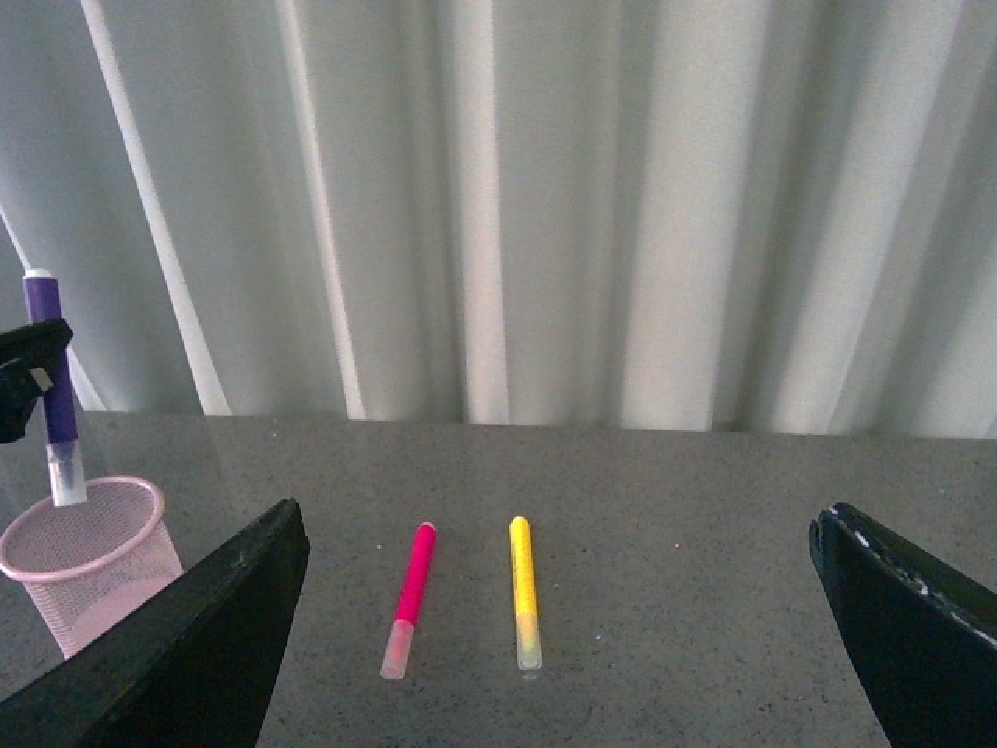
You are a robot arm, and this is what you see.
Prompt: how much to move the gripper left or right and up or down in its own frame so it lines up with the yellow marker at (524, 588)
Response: right 0.9 cm and down 28.3 cm

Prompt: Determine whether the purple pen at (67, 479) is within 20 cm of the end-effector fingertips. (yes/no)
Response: no

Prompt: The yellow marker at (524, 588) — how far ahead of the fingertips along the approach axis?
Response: 23.7 cm

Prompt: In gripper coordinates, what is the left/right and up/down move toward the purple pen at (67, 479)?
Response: left 26.8 cm and down 16.6 cm

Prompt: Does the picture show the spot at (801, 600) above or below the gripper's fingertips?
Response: below

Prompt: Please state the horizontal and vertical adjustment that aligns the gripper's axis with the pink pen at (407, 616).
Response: left 7.3 cm and down 28.6 cm

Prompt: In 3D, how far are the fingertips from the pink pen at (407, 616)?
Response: 36.4 cm

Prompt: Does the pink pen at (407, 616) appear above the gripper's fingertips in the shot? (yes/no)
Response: no

